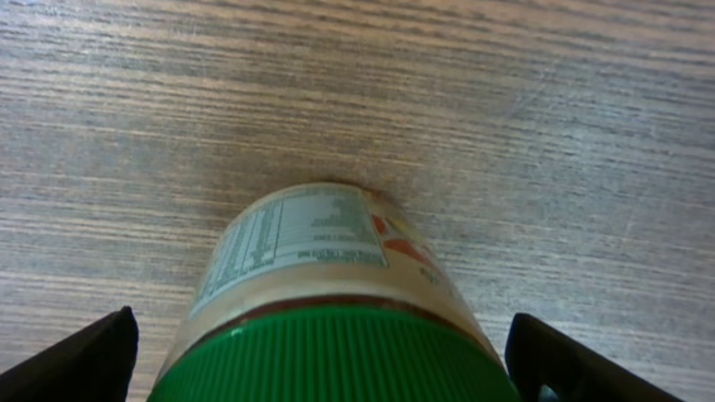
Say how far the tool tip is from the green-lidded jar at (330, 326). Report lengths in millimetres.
39
